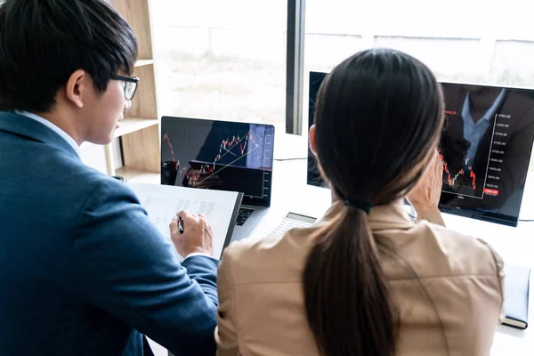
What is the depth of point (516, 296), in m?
1.033
